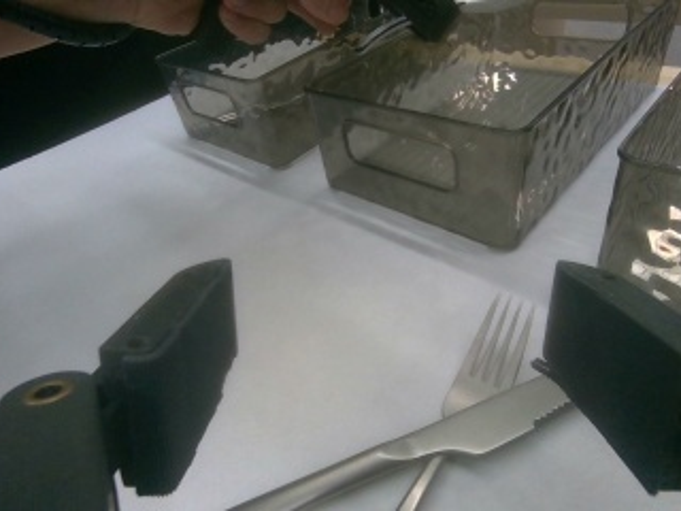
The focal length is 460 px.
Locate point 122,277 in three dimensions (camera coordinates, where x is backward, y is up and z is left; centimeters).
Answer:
(-31.0, -1.5, 14.5)

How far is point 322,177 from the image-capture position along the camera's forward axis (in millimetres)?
361

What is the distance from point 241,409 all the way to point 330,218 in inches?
5.78

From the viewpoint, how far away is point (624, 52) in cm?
28.1

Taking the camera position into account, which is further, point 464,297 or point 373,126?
point 373,126

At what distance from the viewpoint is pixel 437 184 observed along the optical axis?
26.6cm

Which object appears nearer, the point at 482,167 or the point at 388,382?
the point at 388,382

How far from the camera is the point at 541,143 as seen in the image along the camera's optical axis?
0.766 ft

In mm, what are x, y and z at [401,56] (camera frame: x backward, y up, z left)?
(-359, 155, -47)

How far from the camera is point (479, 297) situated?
24.4 centimetres

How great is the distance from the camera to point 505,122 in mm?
376

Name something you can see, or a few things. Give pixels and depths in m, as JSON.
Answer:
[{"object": "fork", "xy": [488, 356], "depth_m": 0.216}]

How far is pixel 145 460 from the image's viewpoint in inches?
2.67

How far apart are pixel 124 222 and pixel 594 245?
1.079 feet

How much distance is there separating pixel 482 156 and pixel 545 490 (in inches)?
5.93

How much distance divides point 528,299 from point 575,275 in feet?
0.501

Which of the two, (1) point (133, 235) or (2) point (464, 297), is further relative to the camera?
(1) point (133, 235)

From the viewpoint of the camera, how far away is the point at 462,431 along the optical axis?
0.608 ft
